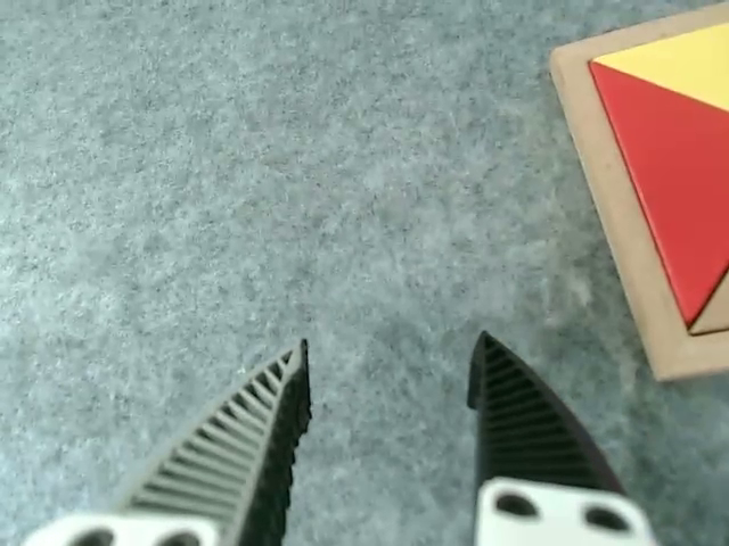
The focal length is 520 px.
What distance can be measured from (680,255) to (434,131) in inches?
3.43

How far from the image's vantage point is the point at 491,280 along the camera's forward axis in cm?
16.2

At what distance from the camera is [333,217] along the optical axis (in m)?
0.183

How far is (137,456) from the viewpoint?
0.172 metres

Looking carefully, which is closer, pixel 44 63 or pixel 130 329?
pixel 130 329

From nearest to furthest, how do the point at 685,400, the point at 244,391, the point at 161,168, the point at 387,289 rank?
the point at 244,391 < the point at 685,400 < the point at 387,289 < the point at 161,168

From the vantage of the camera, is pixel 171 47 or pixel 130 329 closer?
pixel 130 329

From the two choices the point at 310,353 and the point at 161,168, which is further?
the point at 161,168

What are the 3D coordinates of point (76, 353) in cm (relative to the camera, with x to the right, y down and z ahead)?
(-10.3, 3.0, 19.3)

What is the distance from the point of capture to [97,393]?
18.5 cm

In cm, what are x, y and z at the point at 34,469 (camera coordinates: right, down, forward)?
(-11.2, 6.9, 18.1)

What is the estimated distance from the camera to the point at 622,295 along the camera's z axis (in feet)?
0.495

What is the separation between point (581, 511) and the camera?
0.232 feet

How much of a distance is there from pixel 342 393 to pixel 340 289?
0.034m

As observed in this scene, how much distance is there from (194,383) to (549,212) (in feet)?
0.427

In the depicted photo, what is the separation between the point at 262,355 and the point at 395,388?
0.152 ft

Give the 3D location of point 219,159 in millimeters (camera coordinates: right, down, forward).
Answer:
(-54, -45, 206)

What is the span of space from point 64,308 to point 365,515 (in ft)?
0.454

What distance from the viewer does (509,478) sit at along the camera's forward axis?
8.3 cm

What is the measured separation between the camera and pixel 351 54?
206 millimetres

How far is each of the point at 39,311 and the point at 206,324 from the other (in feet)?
0.245

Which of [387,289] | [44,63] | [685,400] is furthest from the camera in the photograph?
[44,63]

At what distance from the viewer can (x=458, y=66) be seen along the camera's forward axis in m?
0.191
